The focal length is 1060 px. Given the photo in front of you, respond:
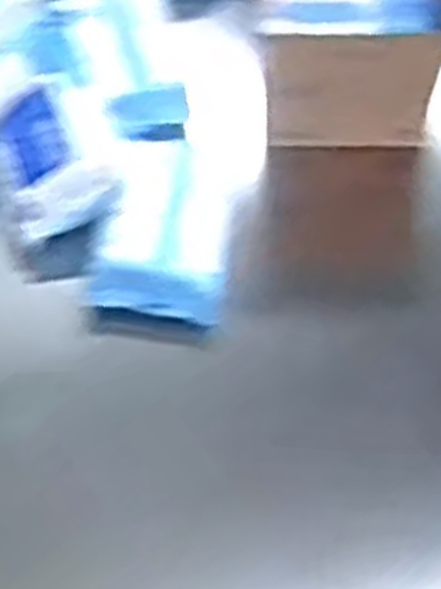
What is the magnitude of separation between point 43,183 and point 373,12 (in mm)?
314

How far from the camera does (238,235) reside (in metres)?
0.897

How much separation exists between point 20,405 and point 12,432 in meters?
0.024

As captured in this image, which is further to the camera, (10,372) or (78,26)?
(78,26)

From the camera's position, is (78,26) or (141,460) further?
(78,26)

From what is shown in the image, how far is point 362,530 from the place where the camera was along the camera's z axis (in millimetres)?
822

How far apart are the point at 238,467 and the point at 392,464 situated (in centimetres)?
12.0

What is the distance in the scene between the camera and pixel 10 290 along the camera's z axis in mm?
885

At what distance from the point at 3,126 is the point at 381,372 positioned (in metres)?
0.394

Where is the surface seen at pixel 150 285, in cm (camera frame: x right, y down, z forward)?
(-5.7, -0.7, 86.6)

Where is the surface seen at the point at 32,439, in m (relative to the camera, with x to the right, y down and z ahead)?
(-0.156, 0.120, 0.874)

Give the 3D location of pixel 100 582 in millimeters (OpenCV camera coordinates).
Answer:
(-99, 236, 866)

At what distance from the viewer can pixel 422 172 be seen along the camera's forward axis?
3.100ft

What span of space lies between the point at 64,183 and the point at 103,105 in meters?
0.113

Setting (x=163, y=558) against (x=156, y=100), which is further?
(x=156, y=100)

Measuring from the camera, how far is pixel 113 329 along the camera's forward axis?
33.97 inches

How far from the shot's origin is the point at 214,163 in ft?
3.646

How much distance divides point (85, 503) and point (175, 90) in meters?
0.379

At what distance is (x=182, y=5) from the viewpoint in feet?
3.576

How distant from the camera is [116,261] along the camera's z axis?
0.873 meters

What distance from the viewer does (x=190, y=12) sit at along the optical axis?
1.093m
